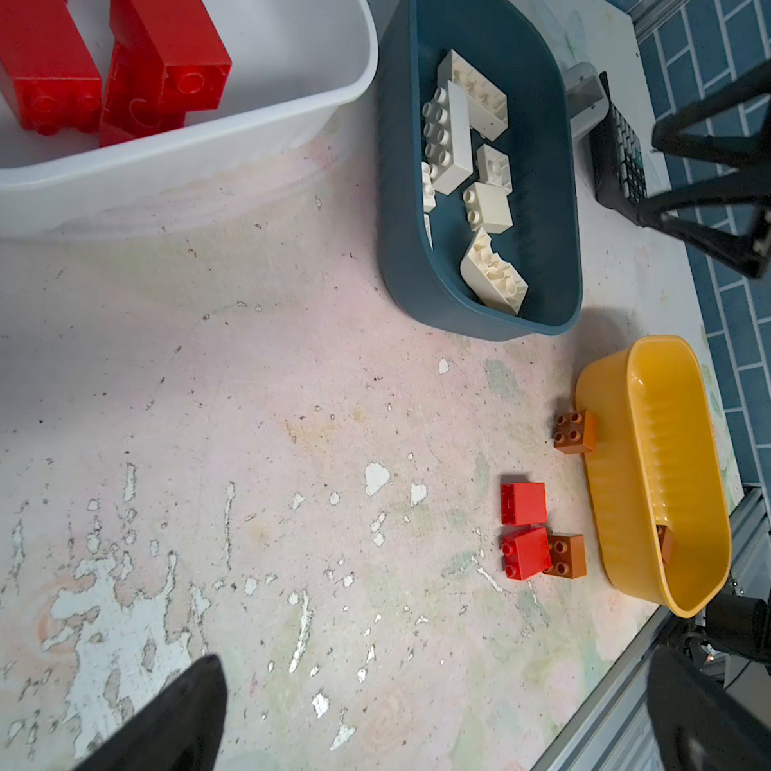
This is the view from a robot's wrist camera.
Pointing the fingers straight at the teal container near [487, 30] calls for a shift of 4.7 centimeters to the right and 19.4 centimeters up.
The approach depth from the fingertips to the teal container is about 38.7 centimeters.
